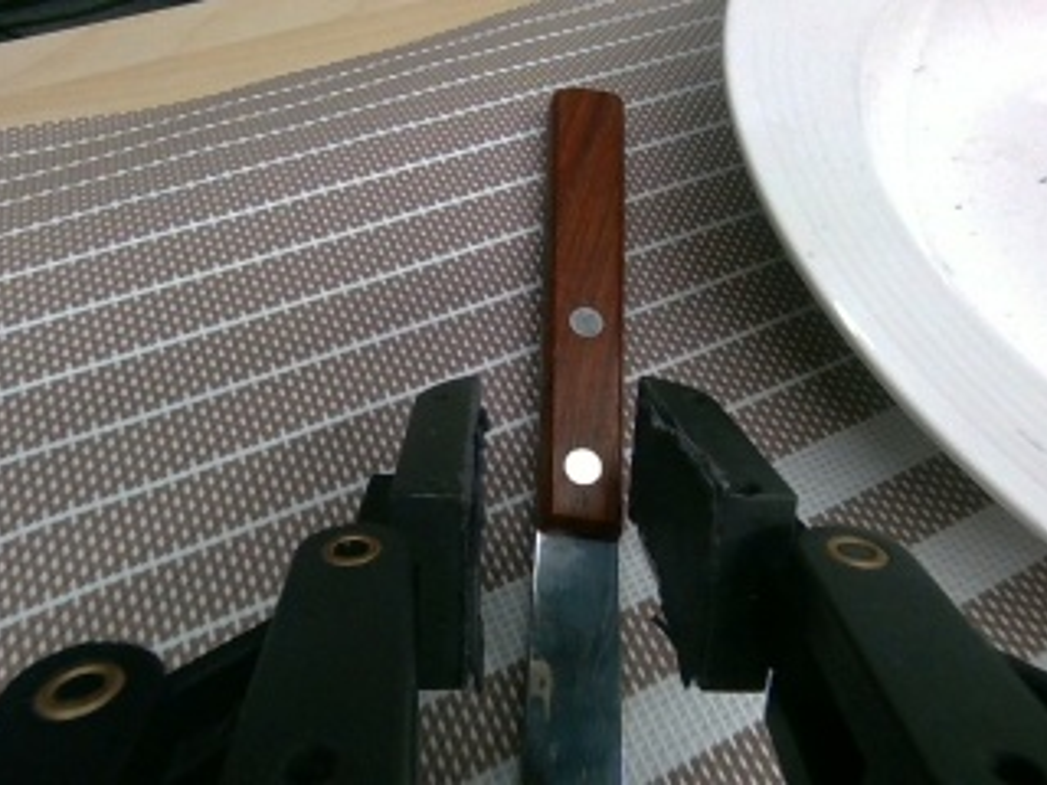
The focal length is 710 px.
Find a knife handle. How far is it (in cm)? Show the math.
Position in the image: (580, 400)
Edge pixels: (546, 312), (618, 314)
Apparent size = sqrt((618 - 546)**2 + (314 - 312)**2) = 72 px
Actual size ~ 1.1 cm
Distance = focal length * actual size / apparent size = 710 * 1.1 / 72 = 10.8 cm
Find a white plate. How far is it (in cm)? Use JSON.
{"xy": [966, 125], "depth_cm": 15.7}
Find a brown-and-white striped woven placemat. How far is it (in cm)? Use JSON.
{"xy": [240, 260], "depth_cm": 13.7}
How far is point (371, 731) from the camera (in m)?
0.05
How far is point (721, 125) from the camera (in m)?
0.16
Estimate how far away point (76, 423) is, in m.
0.12
